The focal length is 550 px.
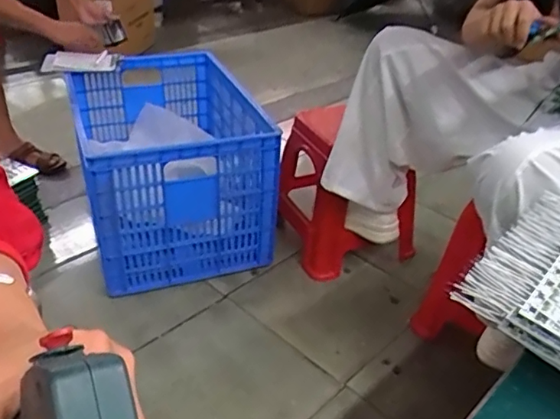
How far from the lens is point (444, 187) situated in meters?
1.67

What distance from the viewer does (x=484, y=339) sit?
3.643ft

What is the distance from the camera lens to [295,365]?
4.181 feet

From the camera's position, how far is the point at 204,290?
4.822 ft

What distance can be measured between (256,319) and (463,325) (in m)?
0.49

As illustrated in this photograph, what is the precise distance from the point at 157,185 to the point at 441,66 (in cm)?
68.7

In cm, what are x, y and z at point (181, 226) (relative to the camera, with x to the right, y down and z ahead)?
(-25.6, 4.5, 143.7)

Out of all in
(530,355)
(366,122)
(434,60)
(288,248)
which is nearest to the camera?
(530,355)

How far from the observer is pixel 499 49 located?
92.6 cm

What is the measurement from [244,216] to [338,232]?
0.859 ft

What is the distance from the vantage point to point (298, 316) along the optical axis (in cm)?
146.0

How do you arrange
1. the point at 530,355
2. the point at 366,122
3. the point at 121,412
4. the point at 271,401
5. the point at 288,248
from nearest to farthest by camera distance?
the point at 121,412 < the point at 530,355 < the point at 271,401 < the point at 366,122 < the point at 288,248

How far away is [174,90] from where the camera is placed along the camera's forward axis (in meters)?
1.86

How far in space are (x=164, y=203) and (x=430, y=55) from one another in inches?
27.97

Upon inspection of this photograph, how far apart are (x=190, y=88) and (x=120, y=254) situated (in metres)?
0.74

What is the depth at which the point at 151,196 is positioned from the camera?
1.32m

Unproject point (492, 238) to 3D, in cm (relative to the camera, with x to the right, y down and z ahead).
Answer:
(36.9, 5.0, 95.7)

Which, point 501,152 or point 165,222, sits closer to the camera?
point 501,152

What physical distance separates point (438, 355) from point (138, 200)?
0.82 meters

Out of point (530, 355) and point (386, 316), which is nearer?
point (530, 355)

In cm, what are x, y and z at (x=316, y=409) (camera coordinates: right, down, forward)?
(7.6, 42.1, 115.9)

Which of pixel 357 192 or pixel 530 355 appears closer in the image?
pixel 530 355

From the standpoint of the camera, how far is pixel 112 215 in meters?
1.29
